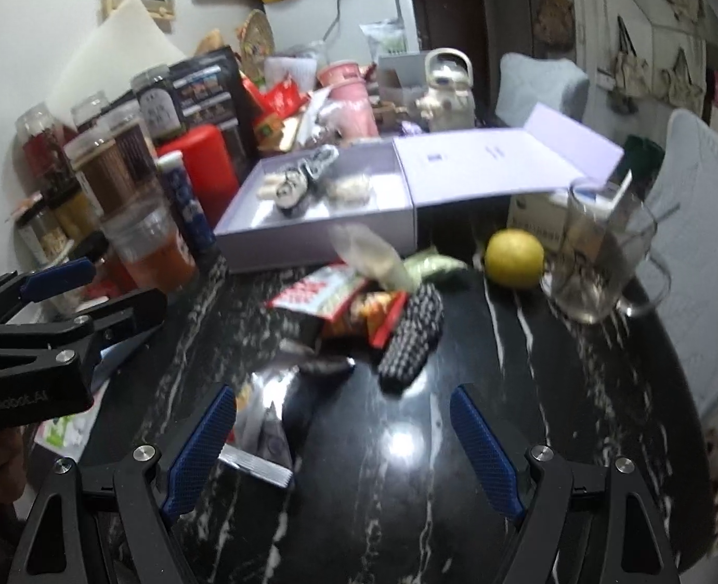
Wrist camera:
(1) the depth at the point at (180, 210)?
(A) 0.36 metres
(B) 0.25 metres
Solution: (A)
(2) Say which is more distant from the camera: the point at (217, 135) or the point at (383, 256).
(A) the point at (217, 135)
(B) the point at (383, 256)
Solution: (A)
(3) Is the point at (526, 250) farther from the camera than the point at (201, 140), or is it the other way around?
(A) the point at (526, 250)
(B) the point at (201, 140)
Solution: (B)
(4) How distant is the point at (526, 250) from the point at (389, 432)?
(A) 0.12 metres
(B) 0.07 metres
(C) 0.19 metres
Solution: (C)
(5) How far is the point at (389, 432) from where the picture was taken?
(A) 0.21 metres
(B) 0.30 metres
(C) 0.15 metres
(D) 0.44 metres
Solution: (A)
(6) Find the depth of the point at (316, 257).
(A) 0.08 metres
(B) 0.35 metres
(C) 0.17 metres
(D) 0.04 metres
Solution: (B)
